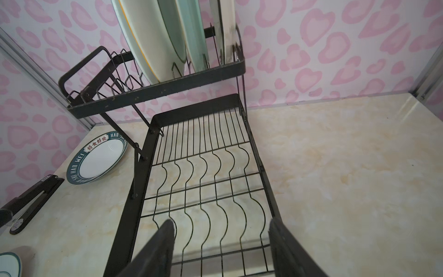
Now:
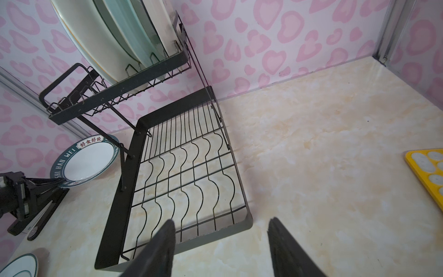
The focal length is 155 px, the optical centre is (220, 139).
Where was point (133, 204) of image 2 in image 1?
[143, 214]
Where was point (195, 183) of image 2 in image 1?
[217, 202]
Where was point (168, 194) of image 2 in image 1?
[185, 210]
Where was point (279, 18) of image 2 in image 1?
[325, 37]
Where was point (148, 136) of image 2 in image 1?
[161, 135]
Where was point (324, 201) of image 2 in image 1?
[369, 251]
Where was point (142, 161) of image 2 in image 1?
[154, 163]
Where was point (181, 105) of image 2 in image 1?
[202, 108]
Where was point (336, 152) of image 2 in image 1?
[379, 194]
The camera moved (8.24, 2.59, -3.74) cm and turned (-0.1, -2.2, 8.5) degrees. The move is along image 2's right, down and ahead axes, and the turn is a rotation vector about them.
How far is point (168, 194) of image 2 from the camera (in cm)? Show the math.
Same point in image 1: (185, 210)
Lens distortion: small, but non-square pixels can throw off triangulation
Depth by eye: about 36.9 cm
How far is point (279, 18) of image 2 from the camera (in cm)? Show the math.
Same point in image 1: (325, 37)
Lens distortion: small, but non-square pixels can throw off triangulation
Depth by eye: about 41.5 cm
